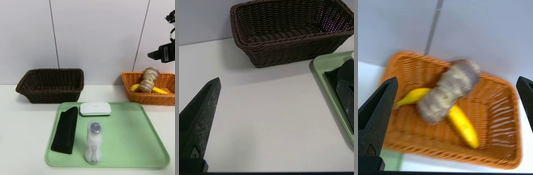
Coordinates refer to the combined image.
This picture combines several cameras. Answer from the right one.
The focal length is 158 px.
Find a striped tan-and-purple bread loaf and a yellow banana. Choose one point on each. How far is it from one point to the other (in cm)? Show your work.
Striped tan-and-purple bread loaf: at (448, 92), depth ≈ 30.6 cm
Yellow banana: at (463, 126), depth ≈ 33.4 cm
Difference across the image ≈ 8.0 cm
Depth difference = 33.4 - 30.6 = 2.8 cm
Total distance = √(difference across the image² + depth difference²) = √(8.0² + 2.8²) = 8.5 cm
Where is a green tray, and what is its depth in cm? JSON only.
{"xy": [390, 158], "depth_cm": 31.3}
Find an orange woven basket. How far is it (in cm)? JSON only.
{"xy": [516, 145], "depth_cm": 30.8}
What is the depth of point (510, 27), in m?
0.26
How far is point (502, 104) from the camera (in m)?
0.38
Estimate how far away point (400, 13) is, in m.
0.26
